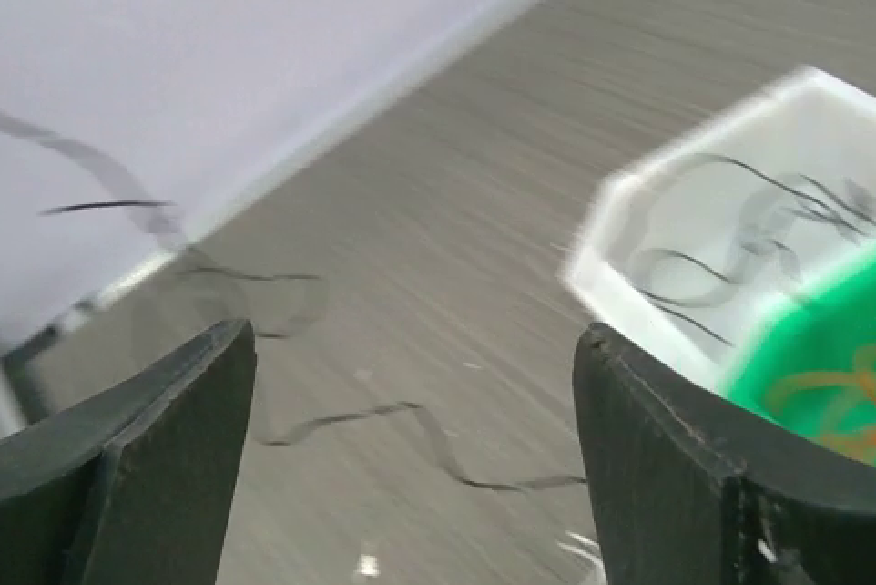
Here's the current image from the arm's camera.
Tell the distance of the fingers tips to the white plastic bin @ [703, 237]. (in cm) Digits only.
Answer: 36.2
